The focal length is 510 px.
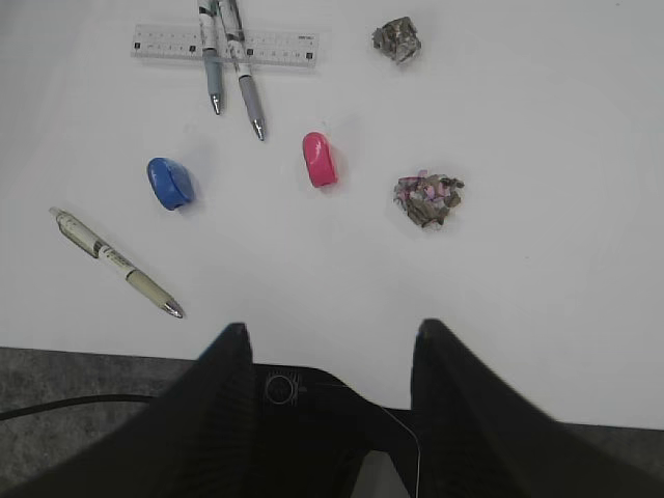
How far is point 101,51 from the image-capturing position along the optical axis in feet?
1.483

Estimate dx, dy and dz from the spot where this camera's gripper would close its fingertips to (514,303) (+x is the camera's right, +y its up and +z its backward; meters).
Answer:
(0.131, -0.028, -0.248)

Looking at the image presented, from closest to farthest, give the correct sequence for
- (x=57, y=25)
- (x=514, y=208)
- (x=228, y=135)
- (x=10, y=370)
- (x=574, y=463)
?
(x=574, y=463) < (x=514, y=208) < (x=228, y=135) < (x=57, y=25) < (x=10, y=370)

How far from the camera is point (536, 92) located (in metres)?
0.387

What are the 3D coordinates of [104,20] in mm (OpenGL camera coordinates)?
(-204, 186, -456)

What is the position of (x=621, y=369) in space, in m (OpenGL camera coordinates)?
(0.198, -0.096, -0.352)

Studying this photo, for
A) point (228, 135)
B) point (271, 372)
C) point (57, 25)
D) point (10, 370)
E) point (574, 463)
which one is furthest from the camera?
point (10, 370)

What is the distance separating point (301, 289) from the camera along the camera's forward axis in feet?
1.296

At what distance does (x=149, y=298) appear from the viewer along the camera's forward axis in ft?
1.326

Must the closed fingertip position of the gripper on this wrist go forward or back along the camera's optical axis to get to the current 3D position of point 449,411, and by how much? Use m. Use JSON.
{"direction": "back", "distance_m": 0.031}

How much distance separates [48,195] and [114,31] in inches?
6.10

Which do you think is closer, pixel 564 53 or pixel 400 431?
pixel 564 53

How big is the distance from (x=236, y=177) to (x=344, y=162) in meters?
0.090

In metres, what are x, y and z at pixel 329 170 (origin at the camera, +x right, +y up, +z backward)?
(-0.003, 0.043, -0.375)

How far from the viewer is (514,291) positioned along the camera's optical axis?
37.0cm

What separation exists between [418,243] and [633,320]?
15.5 cm

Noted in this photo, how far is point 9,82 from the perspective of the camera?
0.462 meters

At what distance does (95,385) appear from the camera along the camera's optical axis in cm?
120.4

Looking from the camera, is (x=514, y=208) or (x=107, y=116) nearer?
(x=514, y=208)

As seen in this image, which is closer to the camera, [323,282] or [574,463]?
[574,463]

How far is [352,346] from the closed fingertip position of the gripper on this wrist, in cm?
27.0

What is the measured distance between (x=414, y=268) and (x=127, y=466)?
32.9 cm

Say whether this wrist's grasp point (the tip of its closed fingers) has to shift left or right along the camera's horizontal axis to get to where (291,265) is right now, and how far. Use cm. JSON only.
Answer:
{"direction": "left", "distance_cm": 3.2}

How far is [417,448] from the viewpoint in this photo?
0.975 m

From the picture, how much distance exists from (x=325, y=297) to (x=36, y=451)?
1.155 metres

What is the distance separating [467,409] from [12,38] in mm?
538

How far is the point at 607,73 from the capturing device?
1.250 ft
